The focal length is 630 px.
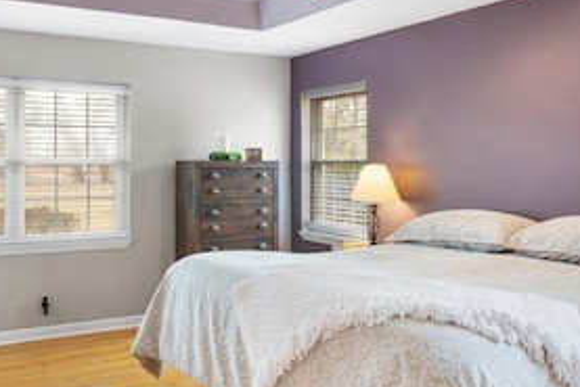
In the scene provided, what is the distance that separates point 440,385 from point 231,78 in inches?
162

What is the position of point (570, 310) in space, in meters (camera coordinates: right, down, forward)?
(0.93, 0.39, 2.25)

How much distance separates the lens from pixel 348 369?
2.04 meters

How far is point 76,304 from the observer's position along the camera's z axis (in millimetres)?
4765

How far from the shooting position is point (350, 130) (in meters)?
5.34

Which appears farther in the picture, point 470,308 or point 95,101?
point 95,101

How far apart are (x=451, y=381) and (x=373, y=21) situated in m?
3.17

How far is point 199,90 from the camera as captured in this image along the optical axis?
528 cm

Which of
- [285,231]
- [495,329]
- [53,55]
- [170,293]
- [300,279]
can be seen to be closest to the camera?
[495,329]

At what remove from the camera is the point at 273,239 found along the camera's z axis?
17.2 feet

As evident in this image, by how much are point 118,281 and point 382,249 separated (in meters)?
2.30

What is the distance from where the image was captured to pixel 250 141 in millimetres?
5574

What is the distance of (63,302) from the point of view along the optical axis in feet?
15.4

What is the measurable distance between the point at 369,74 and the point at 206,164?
4.79 ft

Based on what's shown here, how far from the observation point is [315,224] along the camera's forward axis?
18.6 feet

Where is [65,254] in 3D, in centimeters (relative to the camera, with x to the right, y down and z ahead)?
(-173, 46, 471)

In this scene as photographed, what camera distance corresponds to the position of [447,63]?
436cm

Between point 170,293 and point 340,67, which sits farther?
point 340,67

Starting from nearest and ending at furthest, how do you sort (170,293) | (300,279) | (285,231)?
(300,279) < (170,293) < (285,231)

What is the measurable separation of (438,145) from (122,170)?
2448 millimetres

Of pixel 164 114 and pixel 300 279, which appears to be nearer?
pixel 300 279

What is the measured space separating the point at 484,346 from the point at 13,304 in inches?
145

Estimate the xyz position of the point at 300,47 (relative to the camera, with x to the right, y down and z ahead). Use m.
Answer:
(0.07, -1.25, 5.29)
